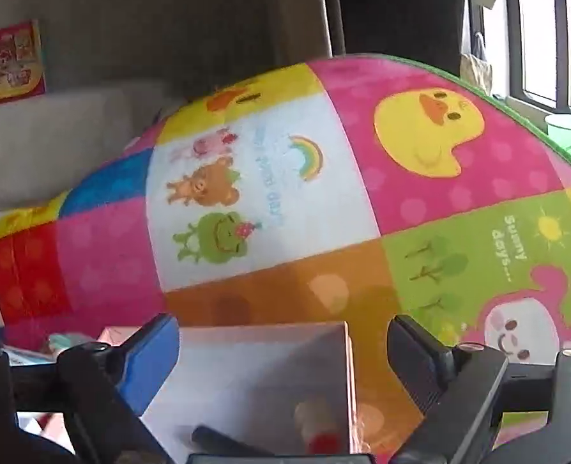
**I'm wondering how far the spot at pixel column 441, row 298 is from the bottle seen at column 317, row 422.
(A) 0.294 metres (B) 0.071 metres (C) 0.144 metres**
C

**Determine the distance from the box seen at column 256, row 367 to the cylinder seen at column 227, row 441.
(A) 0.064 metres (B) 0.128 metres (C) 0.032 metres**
A

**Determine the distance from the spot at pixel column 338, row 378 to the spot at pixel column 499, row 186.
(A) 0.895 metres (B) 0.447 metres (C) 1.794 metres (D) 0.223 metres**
D

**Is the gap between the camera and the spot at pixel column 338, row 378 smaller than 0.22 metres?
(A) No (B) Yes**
A

